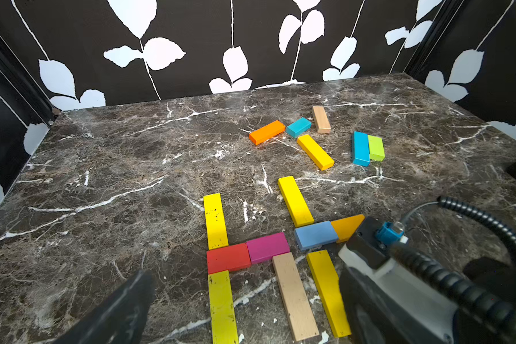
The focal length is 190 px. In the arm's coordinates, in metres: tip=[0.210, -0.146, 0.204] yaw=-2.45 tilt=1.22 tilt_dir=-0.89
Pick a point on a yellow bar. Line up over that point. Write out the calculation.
Yellow bar: pixel (222, 312)
Spot straight below the gripper: (239, 325)
Gap right in the picture ~ -0.022 m
Gap up in the picture ~ 0.010 m
Picture right, in the arm's axes = (cos(yaw), sin(yaw)) = (cos(-2.45), sin(-2.45)) = (-0.770, -0.638)
Picture up, in the arm's axes = (-sin(yaw), cos(yaw)) = (0.638, -0.770)
Move = gap right * picture right + gap up * picture up = -0.022 * (-0.770, -0.638) + 0.010 * (0.638, -0.770) = (0.023, 0.006) m
New position = tip + move = (0.210, -0.146) + (0.023, 0.006) = (0.233, -0.140) m
Distance to move = sqrt(0.023**2 + 0.006**2) = 0.024 m
Lined up before the move (within 0.02 m)? 0.024 >= 0.02, so no
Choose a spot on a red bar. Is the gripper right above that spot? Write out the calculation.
Red bar: pixel (230, 258)
Spot straight below the gripper: (239, 325)
Gap right in the picture ~ -0.015 m
Gap up in the picture ~ 0.068 m
Picture right, in the arm's axes = (cos(yaw), sin(yaw)) = (cos(-2.45), sin(-2.45)) = (-0.770, -0.638)
Picture up, in the arm's axes = (-sin(yaw), cos(yaw)) = (0.638, -0.770)
Move = gap right * picture right + gap up * picture up = -0.015 * (-0.770, -0.638) + 0.068 * (0.638, -0.770) = (0.055, -0.043) m
New position = tip + move = (0.210, -0.146) + (0.055, -0.043) = (0.265, -0.189) m
Distance to move = sqrt(0.055**2 + (-0.043)**2) = 0.070 m
Lined up (within 0.02 m)? 0.070 >= 0.02, so no
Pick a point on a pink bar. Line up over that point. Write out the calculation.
Pink bar: pixel (268, 246)
Spot straight below the gripper: (239, 325)
Gap right in the picture ~ 0.041 m
Gap up in the picture ~ 0.084 m
Picture right, in the arm's axes = (cos(yaw), sin(yaw)) = (cos(-2.45), sin(-2.45)) = (-0.770, -0.638)
Picture up, in the arm's axes = (-sin(yaw), cos(yaw)) = (0.638, -0.770)
Move = gap right * picture right + gap up * picture up = 0.041 * (-0.770, -0.638) + 0.084 * (0.638, -0.770) = (0.022, -0.091) m
New position = tip + move = (0.210, -0.146) + (0.022, -0.091) = (0.232, -0.237) m
Distance to move = sqrt(0.022**2 + (-0.091)**2) = 0.094 m
Lined up before the move (within 0.02 m)? 0.094 >= 0.02, so no
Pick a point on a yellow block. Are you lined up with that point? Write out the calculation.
Yellow block: pixel (297, 205)
Spot straight below the gripper: (239, 325)
Gap right in the picture ~ 0.095 m
Gap up in the picture ~ 0.150 m
Picture right, in the arm's axes = (cos(yaw), sin(yaw)) = (cos(-2.45), sin(-2.45)) = (-0.770, -0.638)
Picture up, in the arm's axes = (-sin(yaw), cos(yaw)) = (0.638, -0.770)
Move = gap right * picture right + gap up * picture up = 0.095 * (-0.770, -0.638) + 0.150 * (0.638, -0.770) = (0.023, -0.176) m
New position = tip + move = (0.210, -0.146) + (0.023, -0.176) = (0.233, -0.322) m
Distance to move = sqrt(0.023**2 + (-0.176)**2) = 0.177 m
Lined up (within 0.02 m)? 0.177 >= 0.02, so no
